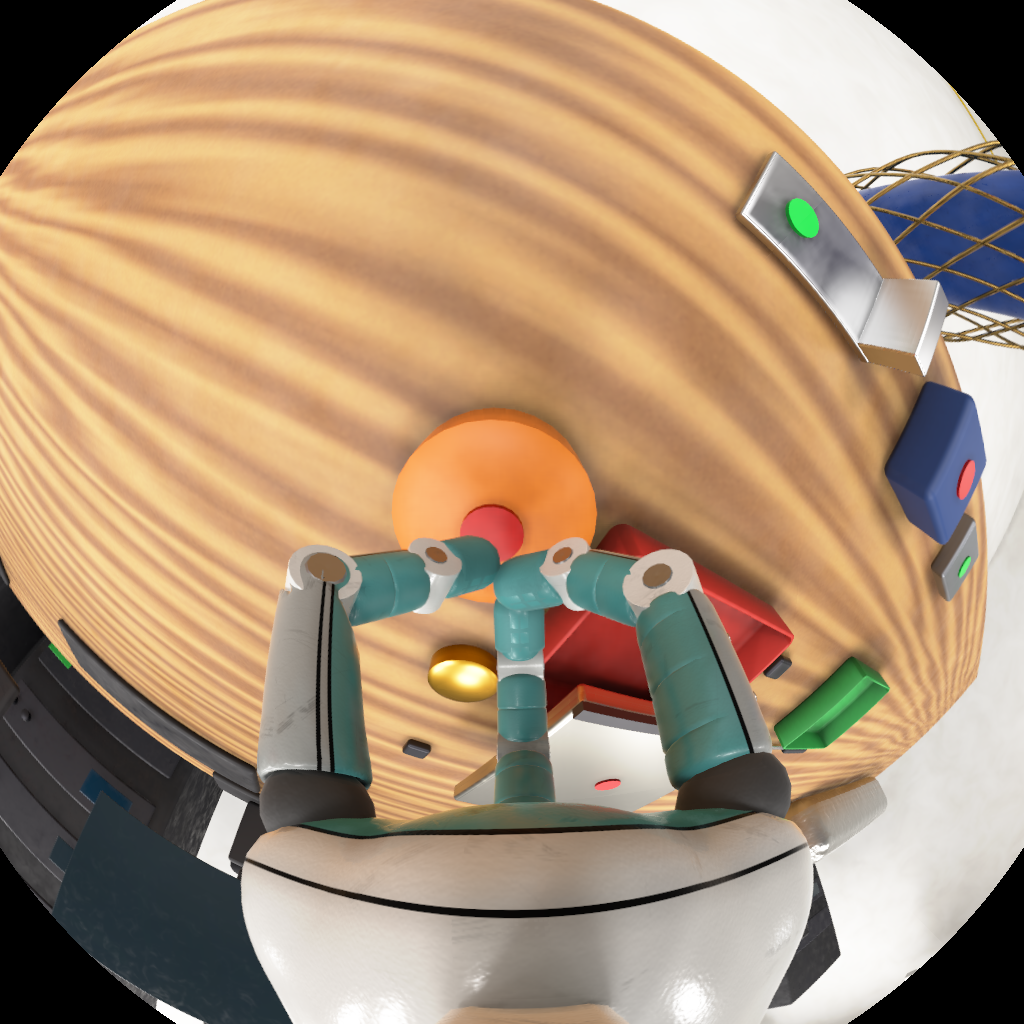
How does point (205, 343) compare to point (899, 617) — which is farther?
point (899, 617)

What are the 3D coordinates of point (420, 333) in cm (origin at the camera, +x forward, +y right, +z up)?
(14.6, -4.0, 7.9)

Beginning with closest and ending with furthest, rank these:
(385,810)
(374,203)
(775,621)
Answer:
(374,203), (775,621), (385,810)

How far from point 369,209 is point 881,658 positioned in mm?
656

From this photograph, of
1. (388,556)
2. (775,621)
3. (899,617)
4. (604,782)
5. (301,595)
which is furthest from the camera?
(899,617)

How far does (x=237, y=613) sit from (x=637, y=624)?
11.42 inches

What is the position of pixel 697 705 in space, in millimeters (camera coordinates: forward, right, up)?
(48, 30, -31)

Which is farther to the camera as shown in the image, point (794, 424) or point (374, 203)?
point (794, 424)

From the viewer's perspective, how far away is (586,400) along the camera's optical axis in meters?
0.160

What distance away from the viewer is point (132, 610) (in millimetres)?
240

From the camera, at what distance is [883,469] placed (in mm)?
169

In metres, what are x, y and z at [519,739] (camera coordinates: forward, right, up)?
(0.108, 0.003, -0.077)

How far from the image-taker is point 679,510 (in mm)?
185

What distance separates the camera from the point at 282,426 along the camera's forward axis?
0.536ft

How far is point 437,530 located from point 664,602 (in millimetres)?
103

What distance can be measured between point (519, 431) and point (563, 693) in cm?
18.8

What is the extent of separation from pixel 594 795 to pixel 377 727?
0.200 metres

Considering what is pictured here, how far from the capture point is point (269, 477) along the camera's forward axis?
0.176 metres

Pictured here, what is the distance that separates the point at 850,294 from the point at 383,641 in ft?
1.188

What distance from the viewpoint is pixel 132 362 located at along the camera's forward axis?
0.136 metres

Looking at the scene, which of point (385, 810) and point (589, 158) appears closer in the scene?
point (589, 158)

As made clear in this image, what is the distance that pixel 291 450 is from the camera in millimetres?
169

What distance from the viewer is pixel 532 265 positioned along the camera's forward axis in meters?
0.133
